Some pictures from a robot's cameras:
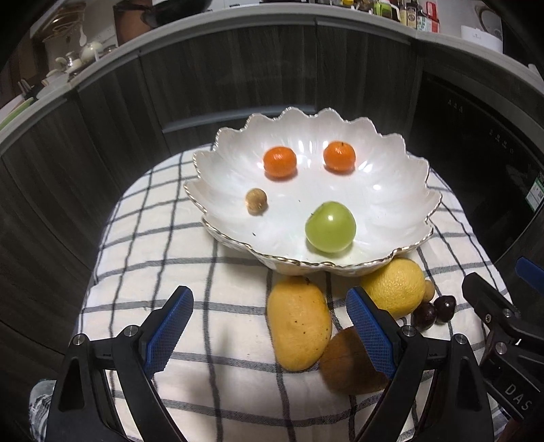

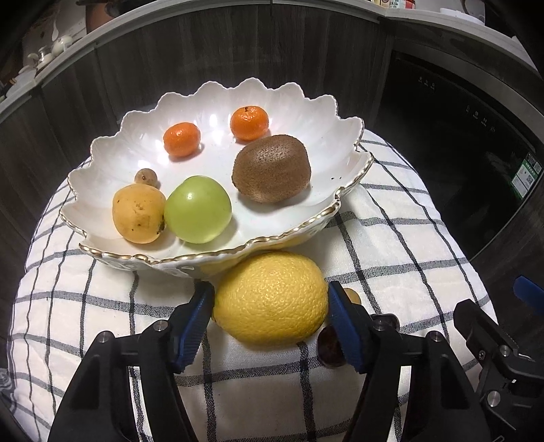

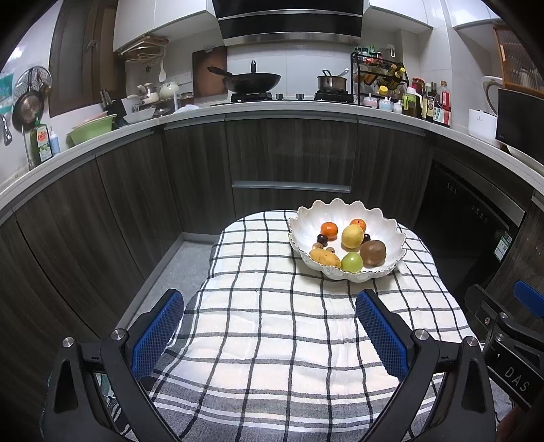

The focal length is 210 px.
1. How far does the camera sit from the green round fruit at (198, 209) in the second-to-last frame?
Close to 128 mm.
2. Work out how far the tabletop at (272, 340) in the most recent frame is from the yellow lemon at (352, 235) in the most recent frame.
It's about 292 mm.
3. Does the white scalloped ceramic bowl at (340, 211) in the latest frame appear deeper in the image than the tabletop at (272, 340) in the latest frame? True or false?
True.
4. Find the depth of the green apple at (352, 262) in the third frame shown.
399 mm.
